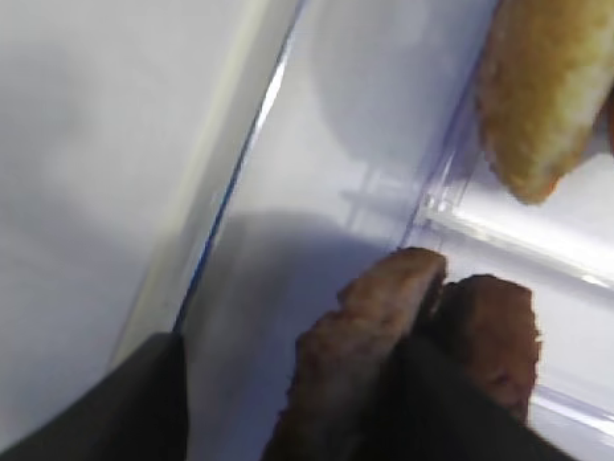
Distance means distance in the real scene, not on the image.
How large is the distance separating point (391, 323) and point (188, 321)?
107 millimetres

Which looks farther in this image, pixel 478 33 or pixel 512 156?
pixel 478 33

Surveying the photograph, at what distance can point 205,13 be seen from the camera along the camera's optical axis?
0.202 metres

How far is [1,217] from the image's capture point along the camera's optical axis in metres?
0.210

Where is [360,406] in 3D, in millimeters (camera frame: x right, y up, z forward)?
(9, -30, 110)

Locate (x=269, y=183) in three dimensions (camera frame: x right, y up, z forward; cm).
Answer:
(-1.2, 1.5, 20.5)

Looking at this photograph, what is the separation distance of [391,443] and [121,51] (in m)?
0.149

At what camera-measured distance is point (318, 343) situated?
116 millimetres

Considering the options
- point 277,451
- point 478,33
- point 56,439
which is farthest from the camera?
point 478,33

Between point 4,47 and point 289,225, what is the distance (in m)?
0.107

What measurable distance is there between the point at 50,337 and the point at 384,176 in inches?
4.73

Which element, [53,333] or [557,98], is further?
[53,333]

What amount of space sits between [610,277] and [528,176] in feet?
0.296

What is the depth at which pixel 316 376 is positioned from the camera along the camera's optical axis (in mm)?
112

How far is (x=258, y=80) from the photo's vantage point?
0.202 metres

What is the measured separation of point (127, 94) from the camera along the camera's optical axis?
0.205 m

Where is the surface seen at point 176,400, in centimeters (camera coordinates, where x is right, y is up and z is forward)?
(-2.2, -2.9, 11.1)

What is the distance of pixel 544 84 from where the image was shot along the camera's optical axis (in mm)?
114

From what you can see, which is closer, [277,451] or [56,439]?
[56,439]

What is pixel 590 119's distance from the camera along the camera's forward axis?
0.115 meters

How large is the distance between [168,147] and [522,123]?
119mm

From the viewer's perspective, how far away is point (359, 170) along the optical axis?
0.666 ft

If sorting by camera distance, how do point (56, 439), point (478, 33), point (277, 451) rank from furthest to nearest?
1. point (478, 33)
2. point (277, 451)
3. point (56, 439)
